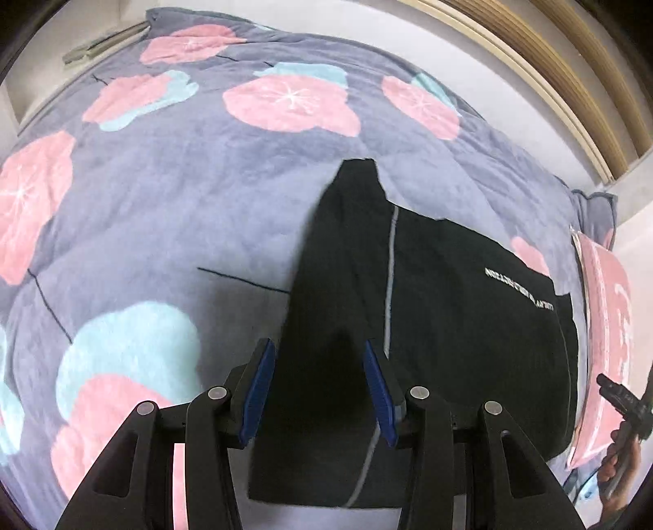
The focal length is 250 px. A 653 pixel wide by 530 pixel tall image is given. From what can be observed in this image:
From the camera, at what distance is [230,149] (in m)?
0.278

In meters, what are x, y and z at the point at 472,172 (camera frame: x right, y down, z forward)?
(0.314, -0.223, 0.428)

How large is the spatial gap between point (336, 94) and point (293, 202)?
0.281 m

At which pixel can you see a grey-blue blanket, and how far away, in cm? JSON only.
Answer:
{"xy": [162, 212], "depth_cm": 22.9}

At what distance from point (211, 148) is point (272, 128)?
3.63 inches

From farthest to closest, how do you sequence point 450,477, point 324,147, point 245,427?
1. point 324,147
2. point 245,427
3. point 450,477

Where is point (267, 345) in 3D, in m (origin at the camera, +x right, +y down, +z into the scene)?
(-0.024, 0.030, 0.108)

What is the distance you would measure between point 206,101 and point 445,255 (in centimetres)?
41.2

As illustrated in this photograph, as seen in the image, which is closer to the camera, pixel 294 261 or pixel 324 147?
pixel 294 261

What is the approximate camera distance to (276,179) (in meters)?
0.281

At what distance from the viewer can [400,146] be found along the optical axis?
0.378m

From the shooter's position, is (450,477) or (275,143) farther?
(275,143)

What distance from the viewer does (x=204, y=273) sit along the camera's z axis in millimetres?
224

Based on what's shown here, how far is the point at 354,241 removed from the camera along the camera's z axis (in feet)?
0.763

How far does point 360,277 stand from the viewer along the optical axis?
212 millimetres

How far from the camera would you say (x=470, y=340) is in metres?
0.200

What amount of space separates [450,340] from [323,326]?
0.117 meters

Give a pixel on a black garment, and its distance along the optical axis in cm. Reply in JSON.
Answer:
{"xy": [448, 318], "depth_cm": 20.9}

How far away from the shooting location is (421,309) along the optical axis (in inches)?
8.36
